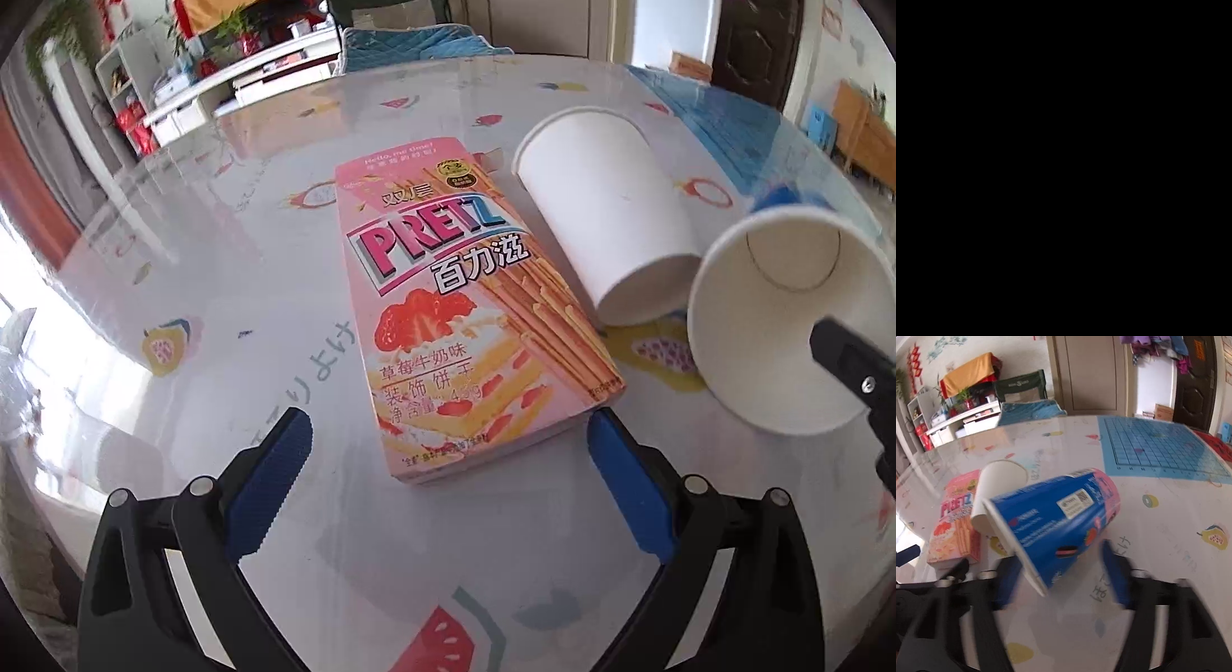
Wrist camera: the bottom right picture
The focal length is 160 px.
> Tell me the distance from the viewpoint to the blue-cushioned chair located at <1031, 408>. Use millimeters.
995
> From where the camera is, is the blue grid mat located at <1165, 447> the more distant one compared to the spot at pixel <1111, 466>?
yes
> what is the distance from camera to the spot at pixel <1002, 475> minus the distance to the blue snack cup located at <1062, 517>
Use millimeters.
81
